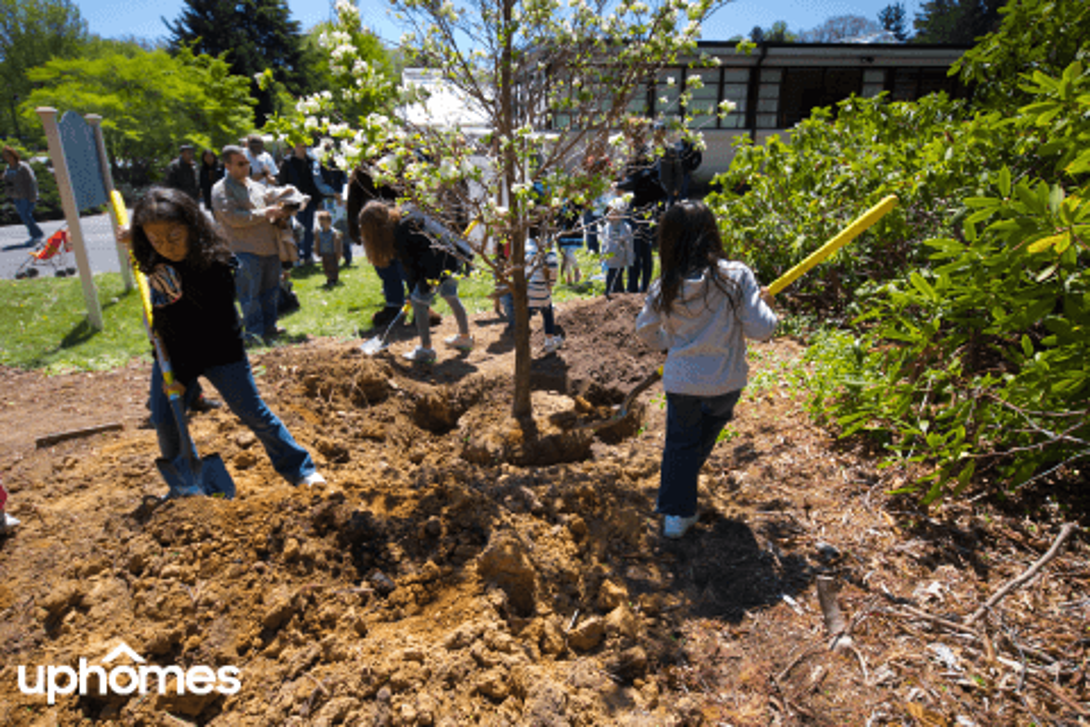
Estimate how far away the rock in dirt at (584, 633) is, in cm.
233.2
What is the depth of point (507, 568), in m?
2.48
